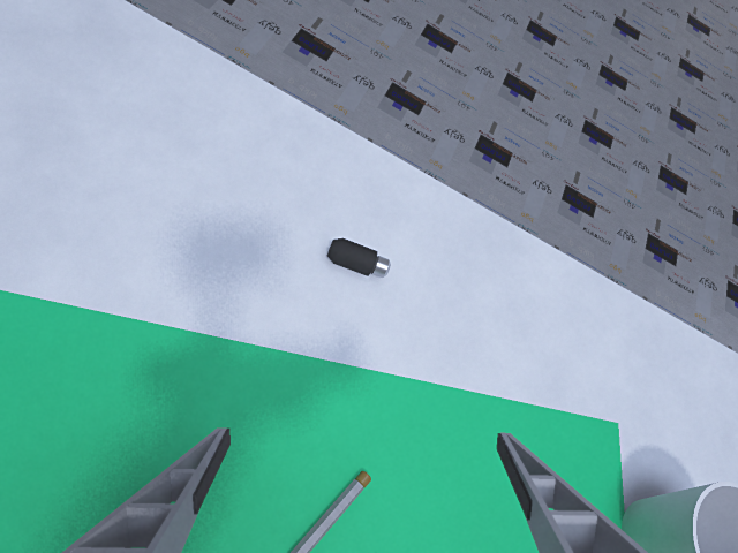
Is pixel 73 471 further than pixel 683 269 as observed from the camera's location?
No

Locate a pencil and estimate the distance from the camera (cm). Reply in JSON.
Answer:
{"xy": [332, 514], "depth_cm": 34.9}

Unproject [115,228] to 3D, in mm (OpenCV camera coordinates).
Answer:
(-189, -36, 388)

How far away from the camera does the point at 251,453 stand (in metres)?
0.357

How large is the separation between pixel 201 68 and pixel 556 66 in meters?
1.550

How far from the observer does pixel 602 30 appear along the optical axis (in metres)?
1.866

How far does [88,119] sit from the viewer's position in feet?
1.358

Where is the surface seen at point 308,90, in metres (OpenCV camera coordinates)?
(-0.159, -0.490, 1.365)

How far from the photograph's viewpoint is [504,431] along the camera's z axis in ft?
1.374

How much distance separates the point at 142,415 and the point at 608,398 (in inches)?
15.02

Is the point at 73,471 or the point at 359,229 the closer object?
the point at 73,471

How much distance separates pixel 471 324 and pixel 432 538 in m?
0.170

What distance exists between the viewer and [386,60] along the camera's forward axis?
1491 mm

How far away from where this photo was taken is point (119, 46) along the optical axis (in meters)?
0.447

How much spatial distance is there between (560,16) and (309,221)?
1.786 meters

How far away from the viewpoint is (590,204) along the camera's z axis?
151.8 cm

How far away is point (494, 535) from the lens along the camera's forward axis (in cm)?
38.5

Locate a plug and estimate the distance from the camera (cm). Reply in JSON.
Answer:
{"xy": [358, 258], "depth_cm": 41.5}

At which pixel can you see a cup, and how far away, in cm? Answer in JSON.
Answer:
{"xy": [678, 516], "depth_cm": 36.3}
